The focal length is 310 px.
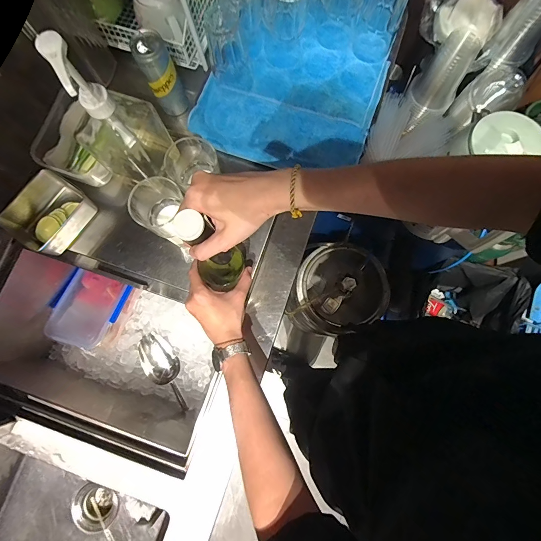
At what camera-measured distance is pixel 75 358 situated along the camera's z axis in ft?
2.551

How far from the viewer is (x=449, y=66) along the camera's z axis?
0.582m

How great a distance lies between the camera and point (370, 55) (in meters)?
0.655

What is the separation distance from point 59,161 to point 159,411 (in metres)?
0.596

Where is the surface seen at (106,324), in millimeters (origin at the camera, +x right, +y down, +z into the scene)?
(-379, 125, 717)

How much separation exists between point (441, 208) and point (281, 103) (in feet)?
1.573

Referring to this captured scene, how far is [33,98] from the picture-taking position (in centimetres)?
62.1

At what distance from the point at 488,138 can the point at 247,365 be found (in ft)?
1.754

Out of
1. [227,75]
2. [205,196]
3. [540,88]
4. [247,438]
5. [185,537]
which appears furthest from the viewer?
[540,88]

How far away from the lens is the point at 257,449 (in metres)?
0.334

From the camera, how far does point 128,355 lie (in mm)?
789

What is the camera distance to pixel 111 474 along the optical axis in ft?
1.688

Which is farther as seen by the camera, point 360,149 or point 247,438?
point 360,149

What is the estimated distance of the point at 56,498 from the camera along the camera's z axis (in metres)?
0.787

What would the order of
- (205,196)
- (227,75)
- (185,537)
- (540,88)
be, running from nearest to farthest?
(205,196) < (185,537) < (227,75) < (540,88)

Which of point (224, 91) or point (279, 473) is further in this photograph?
point (224, 91)

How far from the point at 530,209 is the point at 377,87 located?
1.683 ft

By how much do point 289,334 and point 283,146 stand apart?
90.9cm

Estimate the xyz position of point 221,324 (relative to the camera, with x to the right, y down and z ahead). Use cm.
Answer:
(-6.8, 7.6, 43.1)

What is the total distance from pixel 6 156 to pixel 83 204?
0.197m

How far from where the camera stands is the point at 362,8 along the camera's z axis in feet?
1.996

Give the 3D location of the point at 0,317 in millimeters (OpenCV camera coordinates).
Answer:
(-631, 110, 724)
